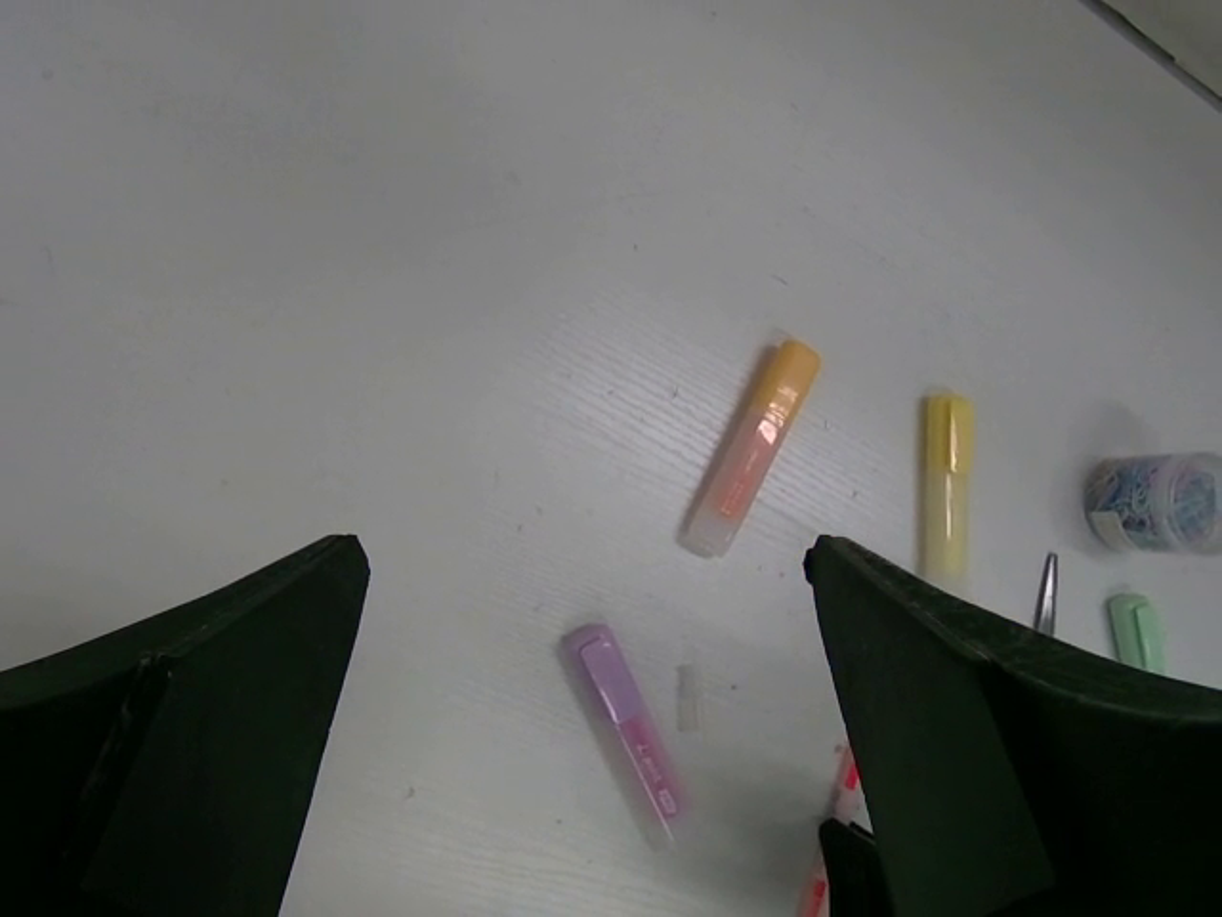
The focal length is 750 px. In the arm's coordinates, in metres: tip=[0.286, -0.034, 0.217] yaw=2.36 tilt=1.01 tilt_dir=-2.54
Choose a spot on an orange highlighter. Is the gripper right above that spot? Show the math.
Orange highlighter: pixel (783, 390)
Spot straight below the gripper: (478, 544)
Offset right in the image ≈ 0.151 m
Offset up in the image ≈ 0.077 m
Image right, in the arm's axes = (cos(yaw), sin(yaw)) = (cos(2.36), sin(2.36)) = (-0.710, 0.704)
Image up, in the arm's axes = (-sin(yaw), cos(yaw)) = (-0.704, -0.710)
Move = offset right × image right + offset up × image up = 0.151 × (-0.710, 0.704) + 0.077 × (-0.704, -0.710) = (-0.161, 0.052) m
Target = tip + move = (0.286, -0.034) + (-0.161, 0.052) = (0.125, 0.018) m
Distance to move = √((-0.161)² + 0.052²) = 0.169 m
Lined up (within 0.02 m)? 0.169 ≥ 0.02, so no
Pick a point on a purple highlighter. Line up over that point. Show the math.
Purple highlighter: pixel (592, 648)
Spot straight below the gripper: (478, 544)
Offset right in the image ≈ 0.052 m
Offset up in the image ≈ -0.048 m
Image right, in the arm's axes = (cos(yaw), sin(yaw)) = (cos(2.36), sin(2.36)) = (-0.710, 0.704)
Image up, in the arm's axes = (-sin(yaw), cos(yaw)) = (-0.704, -0.710)
Move = offset right × image right + offset up × image up = 0.052 × (-0.710, 0.704) + (-0.048) × (-0.704, -0.710) = (-0.003, 0.071) m
Target = tip + move = (0.286, -0.034) + (-0.003, 0.071) = (0.283, 0.037) m
Distance to move = √((-0.003)² + 0.071²) = 0.071 m
Lined up already (within 0.02 m)? 0.071 ≥ 0.02, so no
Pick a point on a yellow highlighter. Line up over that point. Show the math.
Yellow highlighter: pixel (948, 411)
Spot straight below the gripper: (478, 544)
Offset right in the image ≈ 0.253 m
Offset up in the image ≈ 0.070 m
Image right, in the arm's axes = (cos(yaw), sin(yaw)) = (cos(2.36), sin(2.36)) = (-0.710, 0.704)
Image up, in the arm's axes = (-sin(yaw), cos(yaw)) = (-0.704, -0.710)
Move = offset right × image right + offset up × image up = 0.253 × (-0.710, 0.704) + 0.070 × (-0.704, -0.710) = (-0.229, 0.128) m
Target = tip + move = (0.286, -0.034) + (-0.229, 0.128) = (0.057, 0.094) m
Distance to move = √((-0.229)² + 0.128²) = 0.262 m
Lined up already (within 0.02 m)? 0.262 ≥ 0.02, so no
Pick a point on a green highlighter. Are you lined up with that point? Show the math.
Green highlighter: pixel (1135, 619)
Spot straight below the gripper: (478, 544)
Offset right in the image ≈ 0.384 m
Offset up in the image ≈ -0.050 m
Image right, in the arm's axes = (cos(yaw), sin(yaw)) = (cos(2.36), sin(2.36)) = (-0.710, 0.704)
Image up, in the arm's axes = (-sin(yaw), cos(yaw)) = (-0.704, -0.710)
Move = offset right × image right + offset up × image up = 0.384 × (-0.710, 0.704) + (-0.050) × (-0.704, -0.710) = (-0.237, 0.306) m
Target = tip + move = (0.286, -0.034) + (-0.237, 0.306) = (0.049, 0.272) m
Distance to move = √((-0.237)² + 0.306²) = 0.387 m
Lined up (within 0.02 m)? 0.387 ≥ 0.02, so no
